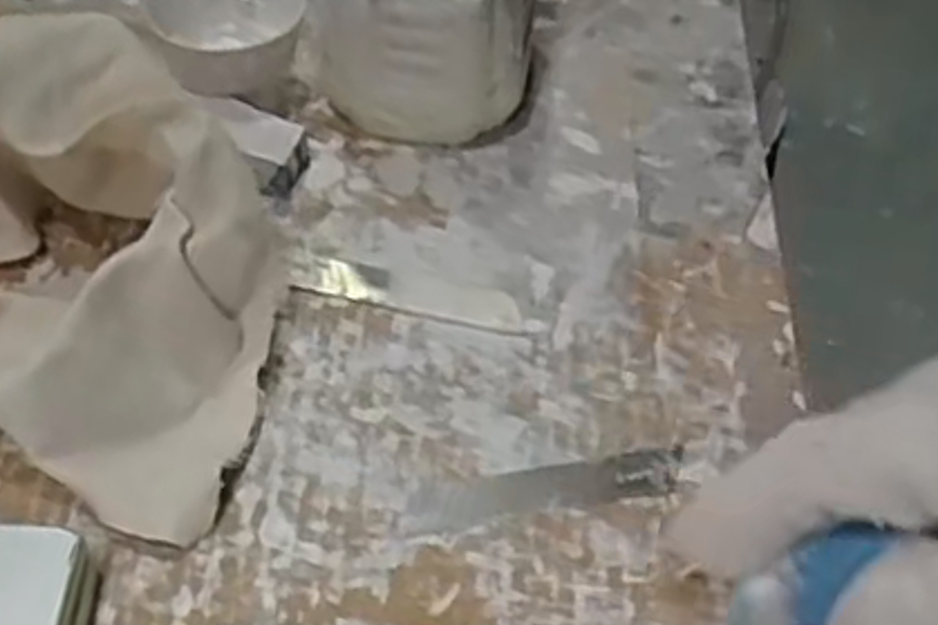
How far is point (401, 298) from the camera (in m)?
0.470
